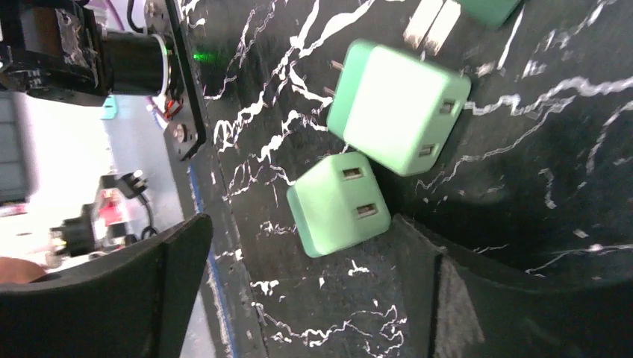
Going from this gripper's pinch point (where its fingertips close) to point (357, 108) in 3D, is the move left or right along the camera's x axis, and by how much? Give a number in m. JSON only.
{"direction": "right", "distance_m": 0.024}

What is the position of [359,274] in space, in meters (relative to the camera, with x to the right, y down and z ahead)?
(0.023, 0.051, 0.180)

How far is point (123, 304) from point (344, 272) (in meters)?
0.128

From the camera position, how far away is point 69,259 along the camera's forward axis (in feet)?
2.828

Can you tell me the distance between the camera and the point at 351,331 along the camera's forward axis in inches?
7.49

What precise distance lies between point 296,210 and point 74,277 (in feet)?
0.329

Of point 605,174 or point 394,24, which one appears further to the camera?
point 394,24

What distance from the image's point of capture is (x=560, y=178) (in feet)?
0.346

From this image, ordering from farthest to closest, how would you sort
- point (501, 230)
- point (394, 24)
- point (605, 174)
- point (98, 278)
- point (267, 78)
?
point (267, 78)
point (394, 24)
point (501, 230)
point (605, 174)
point (98, 278)

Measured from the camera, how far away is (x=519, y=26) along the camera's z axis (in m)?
0.109

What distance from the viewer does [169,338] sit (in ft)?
0.348

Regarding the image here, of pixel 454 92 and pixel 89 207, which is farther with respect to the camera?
pixel 89 207

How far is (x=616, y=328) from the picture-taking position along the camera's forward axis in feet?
0.142

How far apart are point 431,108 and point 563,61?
0.042 m

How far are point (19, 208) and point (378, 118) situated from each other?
226.9cm

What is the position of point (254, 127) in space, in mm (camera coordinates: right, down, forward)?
(-47, -41, 244)

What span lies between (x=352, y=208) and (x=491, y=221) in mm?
55

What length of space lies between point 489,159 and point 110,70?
12.75 inches

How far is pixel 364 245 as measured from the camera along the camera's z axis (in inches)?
6.87

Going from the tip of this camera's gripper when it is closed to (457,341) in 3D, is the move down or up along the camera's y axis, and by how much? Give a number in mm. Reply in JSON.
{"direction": "down", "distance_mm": 23}

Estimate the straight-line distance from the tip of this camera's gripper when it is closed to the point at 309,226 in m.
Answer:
0.010

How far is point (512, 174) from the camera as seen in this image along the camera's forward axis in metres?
0.116

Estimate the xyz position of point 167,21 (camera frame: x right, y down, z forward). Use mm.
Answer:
(-157, -169, 336)

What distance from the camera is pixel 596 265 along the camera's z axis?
0.333ft

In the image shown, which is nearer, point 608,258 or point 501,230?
point 608,258

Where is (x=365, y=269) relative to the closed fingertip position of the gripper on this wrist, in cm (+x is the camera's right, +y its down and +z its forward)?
(3.4, 3.0, 2.7)

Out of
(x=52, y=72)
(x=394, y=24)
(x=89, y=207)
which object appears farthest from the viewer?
(x=89, y=207)
